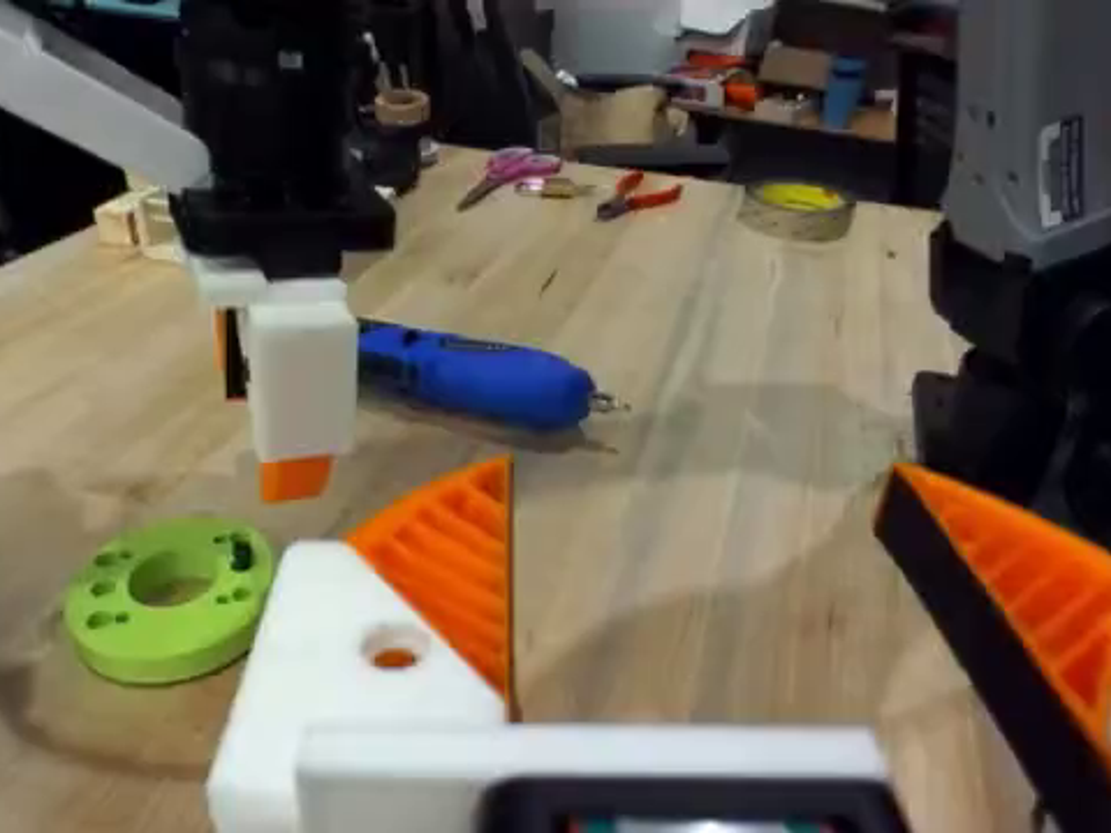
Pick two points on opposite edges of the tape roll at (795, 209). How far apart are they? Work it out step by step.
True size: about 10.1 cm
Edge pixels: (745, 203), (853, 219)
Size in pixels = sqrt((853 - 745)^2 + (219 - 203)^2) = 109 px
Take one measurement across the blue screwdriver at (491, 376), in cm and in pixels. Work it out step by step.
True size: about 4.5 cm
Edge pixels: (484, 418), (497, 343)
Size in pixels = sqrt((497 - 484)^2 + (418 - 343)^2) = 76 px
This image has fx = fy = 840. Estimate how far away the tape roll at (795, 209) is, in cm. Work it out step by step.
Depth = focal length * true size / size in pixels = 840 * 10.1 / 109 = 77.8 cm
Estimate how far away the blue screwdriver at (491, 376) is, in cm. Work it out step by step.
Depth = focal length * true size / size in pixels = 840 * 4.5 / 76 = 49.7 cm
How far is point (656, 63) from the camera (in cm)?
193.9
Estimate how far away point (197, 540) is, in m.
0.387
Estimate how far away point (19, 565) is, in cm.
39.9
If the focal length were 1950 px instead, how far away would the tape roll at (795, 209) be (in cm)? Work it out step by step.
Depth = focal length * true size / size in pixels = 1950 * 10.1 / 109 = 180.7 cm
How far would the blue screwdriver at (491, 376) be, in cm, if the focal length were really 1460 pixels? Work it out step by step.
Depth = focal length * true size / size in pixels = 1460 * 4.5 / 76 = 86.4 cm
